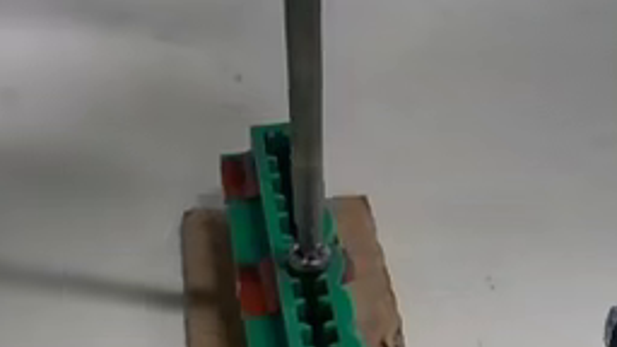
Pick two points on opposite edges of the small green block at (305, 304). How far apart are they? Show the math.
Real size ≈ 1.3 cm
Endpoints: (244, 318), (348, 296)
Size in pixels = √((348 - 244)² + (318 - 296)²) = 106 px
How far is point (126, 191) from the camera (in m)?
0.131
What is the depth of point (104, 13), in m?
0.154
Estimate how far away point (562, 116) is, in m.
0.136
